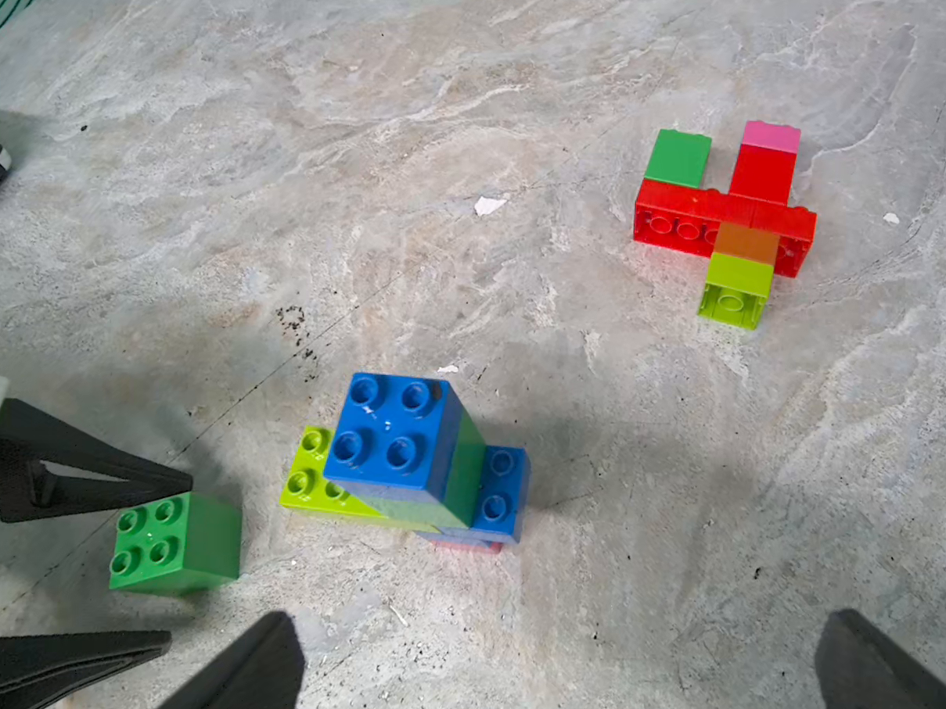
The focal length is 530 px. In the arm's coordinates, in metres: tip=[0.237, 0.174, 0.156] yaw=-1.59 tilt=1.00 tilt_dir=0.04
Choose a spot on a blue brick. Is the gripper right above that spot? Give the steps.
Blue brick: at (504, 470)
Spot straight below the gripper: (579, 659)
Error right in the picture ≈ -0.026 m
Error up in the picture ≈ 0.060 m
Picture right, in the arm's axes = (cos(yaw), sin(yaw)) = (cos(-1.59), sin(-1.59)) = (-0.019, -1.000)
Picture up, in the arm's axes = (-sin(yaw), cos(yaw)) = (1.000, -0.019)
Move = error right · picture right + error up · picture up = -0.026 · (-0.019, -1.000) + 0.060 · (1.000, -0.019) = (0.060, 0.025) m
Goal = tip + move = (0.237, 0.174) + (0.060, 0.025) = (0.297, 0.199) m
Distance to move = √(0.060² + 0.025²) = 0.065 m
Lined up (within 0.02 m)? 0.065 ≥ 0.02, so no
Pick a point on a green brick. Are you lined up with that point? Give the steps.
Green brick: at (175, 535)
Spot straight below the gripper: (579, 659)
Error right in the picture ≈ -0.178 m
Error up in the picture ≈ 0.043 m
Picture right, in the arm's axes = (cos(yaw), sin(yaw)) = (cos(-1.59), sin(-1.59)) = (-0.019, -1.000)
Picture up, in the arm's axes = (-sin(yaw), cos(yaw)) = (1.000, -0.019)
Move = error right · picture right + error up · picture up = -0.178 · (-0.019, -1.000) + 0.043 · (1.000, -0.019) = (0.046, 0.177) m
Goal = tip + move = (0.237, 0.174) + (0.046, 0.177) = (0.283, 0.351) m
Distance to move = √(0.046² + 0.177²) = 0.183 m
Lined up (within 0.02 m)? 0.183 ≥ 0.02, so no
